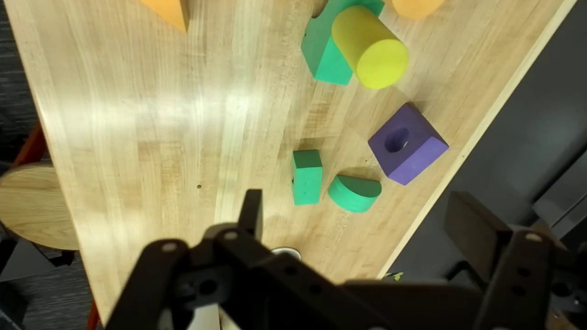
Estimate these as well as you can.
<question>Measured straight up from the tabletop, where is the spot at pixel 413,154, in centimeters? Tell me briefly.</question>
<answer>It's 7.8 cm up.</answer>
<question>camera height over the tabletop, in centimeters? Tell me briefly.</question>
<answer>The camera is at 36.7 cm.</answer>
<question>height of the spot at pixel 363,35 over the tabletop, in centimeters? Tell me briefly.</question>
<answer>It's 13.1 cm up.</answer>
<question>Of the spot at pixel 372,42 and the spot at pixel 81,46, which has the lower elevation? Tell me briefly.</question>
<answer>It's the spot at pixel 81,46.</answer>
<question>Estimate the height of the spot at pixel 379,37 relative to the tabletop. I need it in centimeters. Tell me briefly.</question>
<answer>Its height is 14.3 cm.</answer>
